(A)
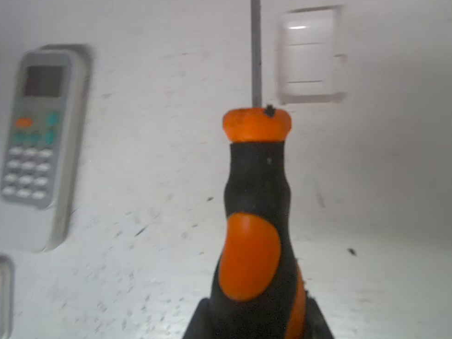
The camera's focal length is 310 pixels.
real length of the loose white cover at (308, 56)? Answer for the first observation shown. About 53 millimeters
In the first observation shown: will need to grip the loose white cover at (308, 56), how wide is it About 34 millimeters
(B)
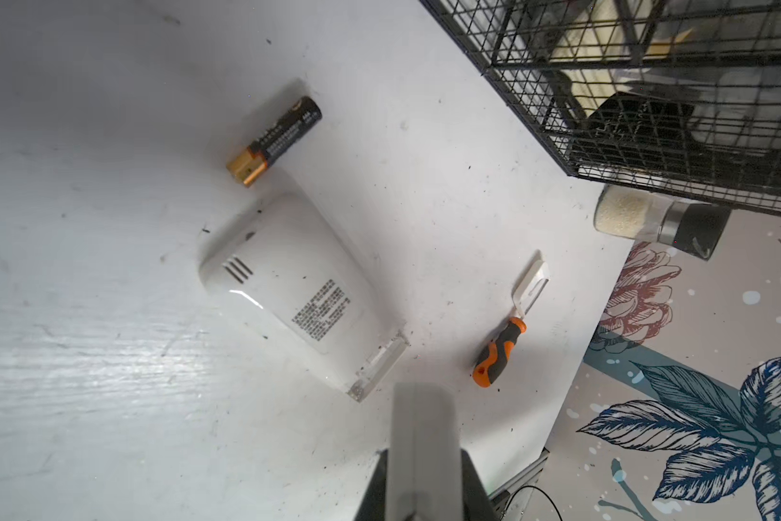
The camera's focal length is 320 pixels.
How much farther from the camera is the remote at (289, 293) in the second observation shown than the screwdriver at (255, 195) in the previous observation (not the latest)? 65 millimeters
